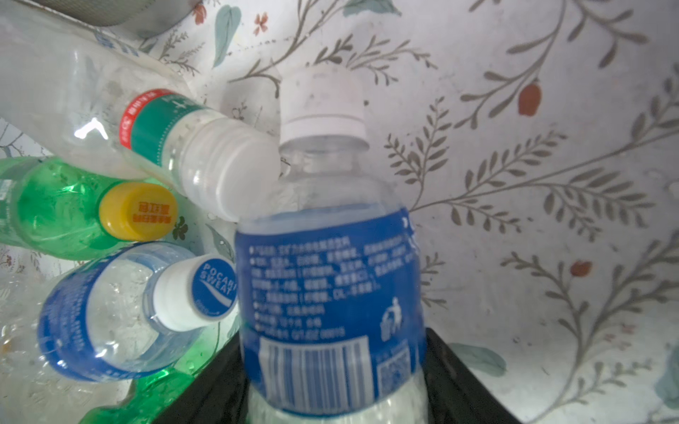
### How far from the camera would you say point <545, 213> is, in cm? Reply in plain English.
Measured from the camera, point <545, 213> is 8.9 centimetres away.

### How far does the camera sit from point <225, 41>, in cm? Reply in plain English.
Seen from the camera, point <225, 41> lies at a depth of 14.1 centimetres.

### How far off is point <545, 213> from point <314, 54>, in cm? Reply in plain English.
Point <314, 54> and point <545, 213> are 12.1 centimetres apart.

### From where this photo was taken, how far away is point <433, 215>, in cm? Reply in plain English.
Point <433, 215> is at a depth of 10.3 centimetres.

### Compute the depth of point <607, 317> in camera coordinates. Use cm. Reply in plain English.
The distance from the camera to point <607, 317> is 8.4 centimetres.

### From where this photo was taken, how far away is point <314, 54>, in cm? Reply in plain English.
The range from the camera to point <314, 54> is 12.0 centimetres.

